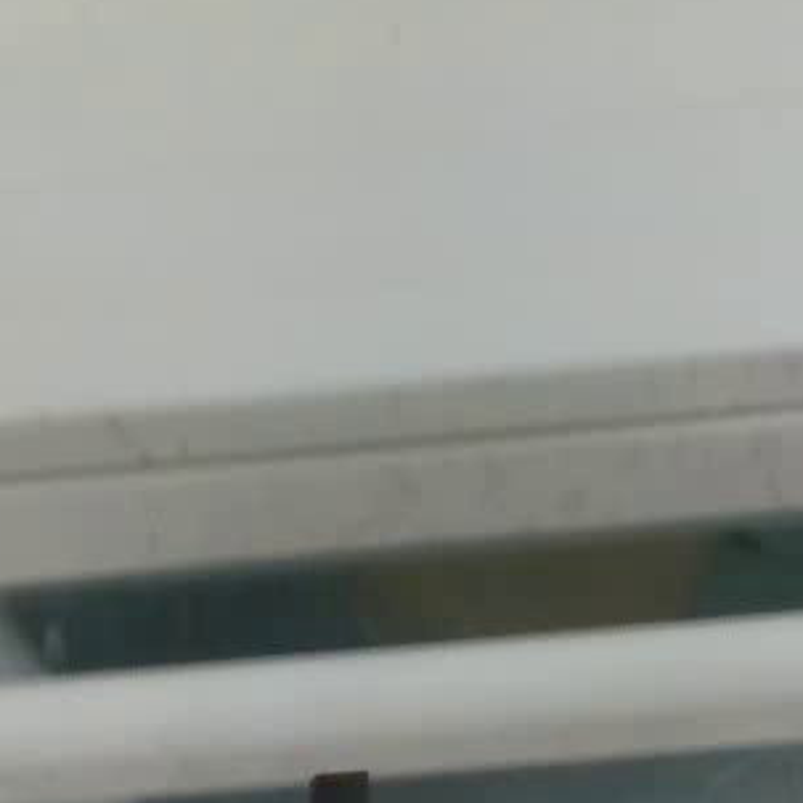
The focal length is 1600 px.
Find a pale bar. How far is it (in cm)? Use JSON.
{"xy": [624, 693], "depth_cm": 26.3}
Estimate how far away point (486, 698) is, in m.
0.262
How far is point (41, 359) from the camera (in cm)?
27.5
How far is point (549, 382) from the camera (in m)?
0.270
